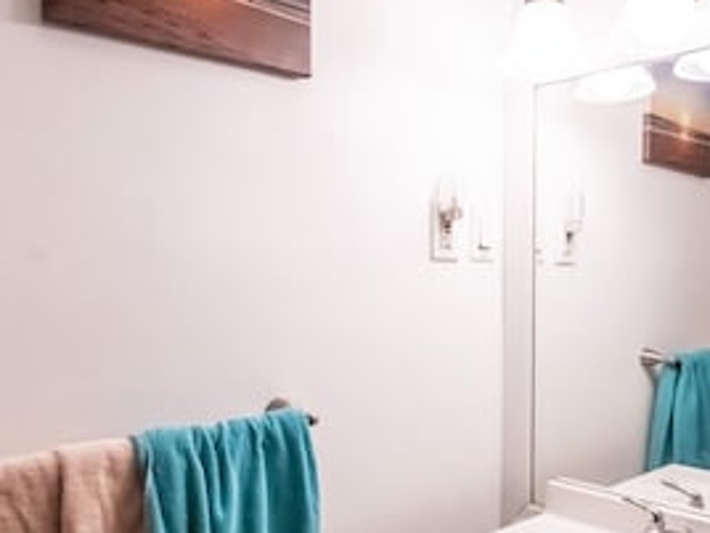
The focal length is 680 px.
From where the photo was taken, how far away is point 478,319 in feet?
4.69

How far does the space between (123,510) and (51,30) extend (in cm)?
62

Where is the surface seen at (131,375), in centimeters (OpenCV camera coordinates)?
(-30, 16, 105)

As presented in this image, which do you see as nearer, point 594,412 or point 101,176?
point 101,176

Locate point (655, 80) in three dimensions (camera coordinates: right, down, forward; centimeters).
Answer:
(58, -35, 123)

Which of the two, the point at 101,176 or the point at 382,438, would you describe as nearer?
the point at 101,176

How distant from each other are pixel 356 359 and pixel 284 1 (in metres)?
0.60

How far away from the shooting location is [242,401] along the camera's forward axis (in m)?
1.14

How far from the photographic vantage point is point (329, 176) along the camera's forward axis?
1.23 meters

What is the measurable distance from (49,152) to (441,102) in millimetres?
699

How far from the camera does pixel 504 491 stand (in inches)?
57.0

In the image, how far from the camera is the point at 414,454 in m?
1.31

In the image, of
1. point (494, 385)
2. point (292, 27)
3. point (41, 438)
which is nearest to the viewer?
point (41, 438)

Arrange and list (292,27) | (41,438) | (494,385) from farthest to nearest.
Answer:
(494,385), (292,27), (41,438)

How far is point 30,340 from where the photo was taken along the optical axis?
0.99 m

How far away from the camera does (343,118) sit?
1.25 meters

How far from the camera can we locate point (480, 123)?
144cm

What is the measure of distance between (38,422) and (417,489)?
2.16ft

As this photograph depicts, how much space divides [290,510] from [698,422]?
74cm

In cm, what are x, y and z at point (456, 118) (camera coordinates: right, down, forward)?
(22, -30, 140)

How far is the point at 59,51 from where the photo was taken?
1.02 m

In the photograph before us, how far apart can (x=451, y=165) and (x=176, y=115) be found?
21.2 inches

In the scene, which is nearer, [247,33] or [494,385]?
[247,33]
